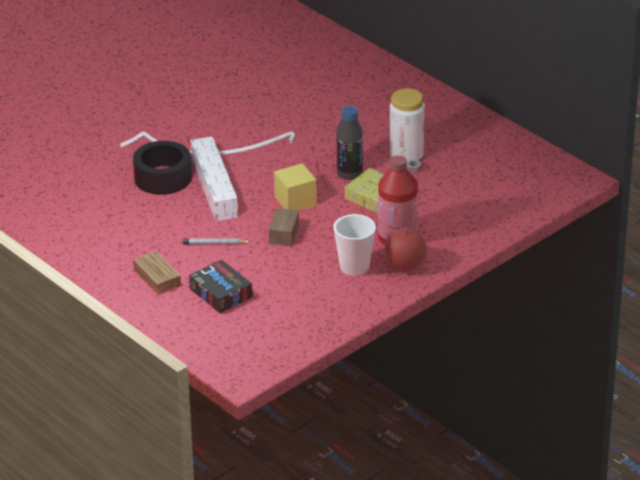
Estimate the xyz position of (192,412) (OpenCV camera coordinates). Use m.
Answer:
(-0.274, 0.371, 5.183)

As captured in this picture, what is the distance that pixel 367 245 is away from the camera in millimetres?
4118

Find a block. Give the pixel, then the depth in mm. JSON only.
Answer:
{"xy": [295, 187], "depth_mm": 4278}

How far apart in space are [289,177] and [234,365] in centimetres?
46.7

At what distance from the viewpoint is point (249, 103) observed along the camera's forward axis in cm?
459.2

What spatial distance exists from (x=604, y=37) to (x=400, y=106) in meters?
0.389

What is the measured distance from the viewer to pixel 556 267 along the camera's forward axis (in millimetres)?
4616

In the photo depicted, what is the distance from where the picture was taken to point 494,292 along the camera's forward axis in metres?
4.801

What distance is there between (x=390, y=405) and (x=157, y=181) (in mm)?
1070

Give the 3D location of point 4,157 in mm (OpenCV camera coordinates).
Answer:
(-583, -152, 4455)

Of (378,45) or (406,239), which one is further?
(378,45)

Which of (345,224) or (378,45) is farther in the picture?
(378,45)

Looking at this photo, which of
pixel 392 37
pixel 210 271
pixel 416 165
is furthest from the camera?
pixel 392 37

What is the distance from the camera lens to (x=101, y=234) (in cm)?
426.0

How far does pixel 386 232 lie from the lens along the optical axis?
13.797ft

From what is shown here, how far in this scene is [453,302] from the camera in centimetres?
492.1

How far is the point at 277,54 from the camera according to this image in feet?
15.520

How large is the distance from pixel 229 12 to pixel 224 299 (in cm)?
97.1
